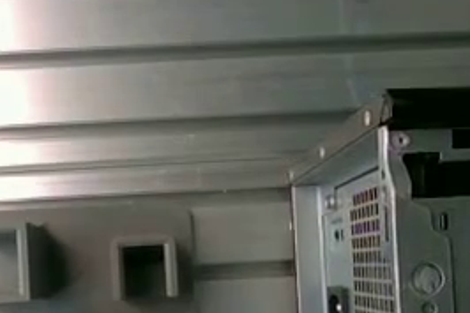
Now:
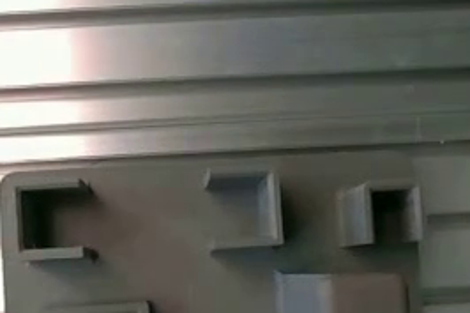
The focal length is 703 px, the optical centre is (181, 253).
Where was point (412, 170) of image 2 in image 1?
[192, 220]
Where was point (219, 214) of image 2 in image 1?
out of view
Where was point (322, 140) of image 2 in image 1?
[101, 190]
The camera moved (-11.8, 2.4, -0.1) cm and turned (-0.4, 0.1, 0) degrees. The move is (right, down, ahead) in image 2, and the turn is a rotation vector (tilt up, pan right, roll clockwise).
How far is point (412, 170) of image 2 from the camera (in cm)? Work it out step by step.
Match in image 1: (192, 220)
Lens distortion: small
Corrected for the turn = (192, 220) rotated by (0.4, -0.1, 0) degrees = (191, 215)
Shift in x = 191 − 412 = -221 px
Pixels from centre = 191 − 181 = 10 px
Depth = (focal length × move right − pixels from centre × move ahead) / shift = (703 × (-11.8) − 10 × (-0.1)) / (-221) = (-8295.4 − (-1)) / (-221) = -8294.4 / (-221) = 37.5 cm
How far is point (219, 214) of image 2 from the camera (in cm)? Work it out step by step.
Match in image 1: out of view, so can't triangulate
Estimated depth ≈ 36.6 cm
